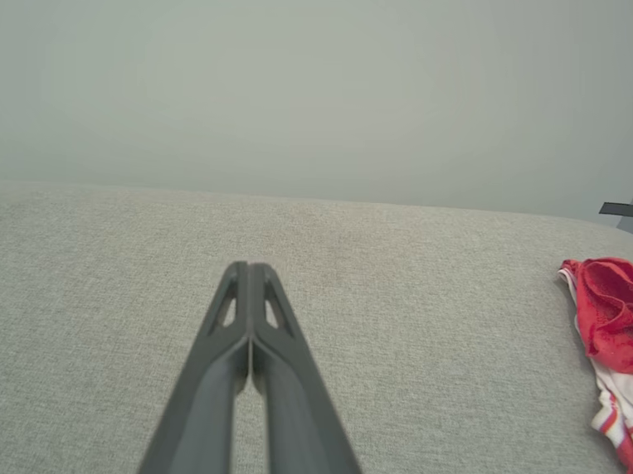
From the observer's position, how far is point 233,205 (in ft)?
1.447

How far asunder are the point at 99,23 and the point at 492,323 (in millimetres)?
632

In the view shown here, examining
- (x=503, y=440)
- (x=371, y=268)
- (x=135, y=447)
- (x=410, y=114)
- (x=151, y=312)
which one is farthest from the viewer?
(x=410, y=114)

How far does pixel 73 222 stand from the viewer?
368 mm

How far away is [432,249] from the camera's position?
397 mm

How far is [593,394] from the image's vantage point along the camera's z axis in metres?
0.278

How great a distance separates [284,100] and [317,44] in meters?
0.089

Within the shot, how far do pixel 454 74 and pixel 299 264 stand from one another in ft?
1.294

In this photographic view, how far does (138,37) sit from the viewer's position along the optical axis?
0.565 meters

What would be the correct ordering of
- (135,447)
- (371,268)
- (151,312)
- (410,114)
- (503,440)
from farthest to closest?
(410,114) > (371,268) > (151,312) > (503,440) > (135,447)

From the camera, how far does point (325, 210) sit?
459mm

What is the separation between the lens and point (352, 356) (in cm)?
27.2

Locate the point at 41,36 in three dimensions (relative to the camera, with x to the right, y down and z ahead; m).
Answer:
(-0.429, -0.320, 0.565)

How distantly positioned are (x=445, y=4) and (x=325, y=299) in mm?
436

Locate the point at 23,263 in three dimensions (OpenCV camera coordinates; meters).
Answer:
(-0.247, 0.023, 0.305)

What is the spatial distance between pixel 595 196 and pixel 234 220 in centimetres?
56.8

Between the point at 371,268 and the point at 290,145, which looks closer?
the point at 371,268

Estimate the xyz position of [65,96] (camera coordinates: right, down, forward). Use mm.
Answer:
(-419, -240, 619)

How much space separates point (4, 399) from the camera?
0.209 m

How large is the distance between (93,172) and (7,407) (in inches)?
23.16

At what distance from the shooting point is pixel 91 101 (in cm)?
62.2

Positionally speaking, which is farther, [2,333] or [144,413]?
[2,333]

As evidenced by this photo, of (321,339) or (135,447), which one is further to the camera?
(321,339)
